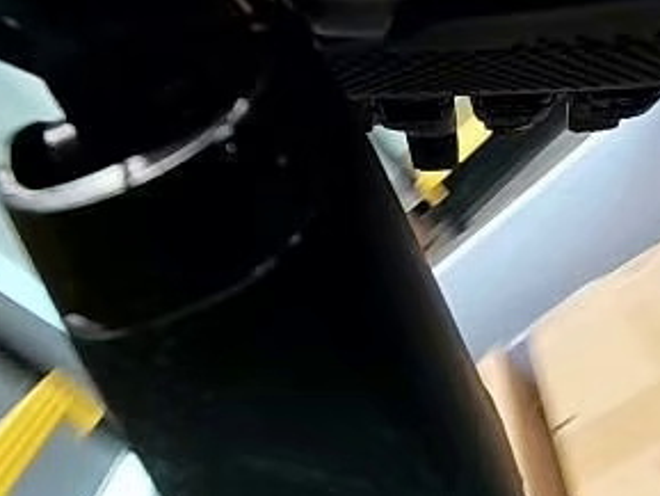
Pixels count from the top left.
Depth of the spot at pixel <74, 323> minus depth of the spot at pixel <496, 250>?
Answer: -43.6 cm
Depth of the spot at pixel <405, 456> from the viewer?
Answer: 7.3 cm
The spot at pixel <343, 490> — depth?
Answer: 7.4 cm
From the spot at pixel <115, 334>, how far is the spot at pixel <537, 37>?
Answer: 4.9 cm
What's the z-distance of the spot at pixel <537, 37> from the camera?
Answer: 6.4 cm
